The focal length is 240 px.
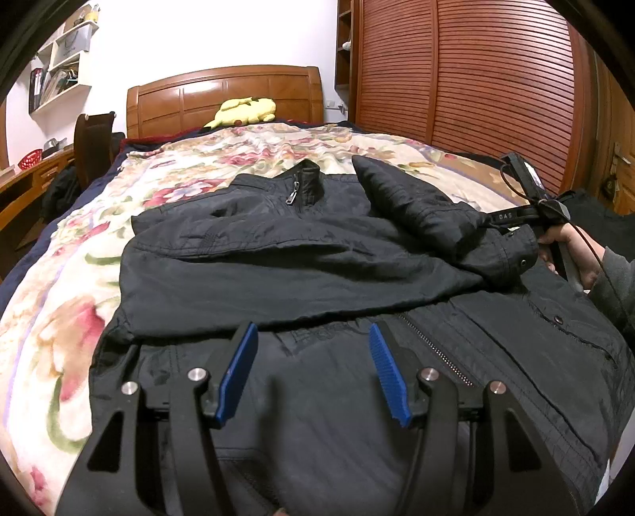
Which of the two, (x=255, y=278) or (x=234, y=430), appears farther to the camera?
(x=255, y=278)

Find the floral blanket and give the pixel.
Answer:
(72, 310)

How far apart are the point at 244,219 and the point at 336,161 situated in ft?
1.473

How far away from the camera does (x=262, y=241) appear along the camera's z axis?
0.768 ft

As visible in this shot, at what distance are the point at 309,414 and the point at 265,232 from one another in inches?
6.91

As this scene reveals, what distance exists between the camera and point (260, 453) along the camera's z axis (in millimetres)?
102

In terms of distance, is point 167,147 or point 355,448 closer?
point 355,448

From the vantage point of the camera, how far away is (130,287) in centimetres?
18.4

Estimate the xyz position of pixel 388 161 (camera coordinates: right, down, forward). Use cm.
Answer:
(23.1, -32.2, 69.6)

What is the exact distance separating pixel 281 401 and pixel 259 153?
85.2 cm

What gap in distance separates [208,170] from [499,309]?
746 mm

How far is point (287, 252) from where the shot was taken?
227 mm

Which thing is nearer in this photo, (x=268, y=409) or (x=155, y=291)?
(x=268, y=409)

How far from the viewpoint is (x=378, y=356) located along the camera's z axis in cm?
10.1

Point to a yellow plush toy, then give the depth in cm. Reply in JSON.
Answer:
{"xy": [246, 111], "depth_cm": 127.6}

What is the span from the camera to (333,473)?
0.091 m

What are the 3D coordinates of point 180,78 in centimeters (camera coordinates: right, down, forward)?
(-94.7, -130.3, 113.7)

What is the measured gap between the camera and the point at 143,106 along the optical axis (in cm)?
110.2

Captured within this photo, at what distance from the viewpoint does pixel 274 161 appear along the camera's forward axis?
642 millimetres
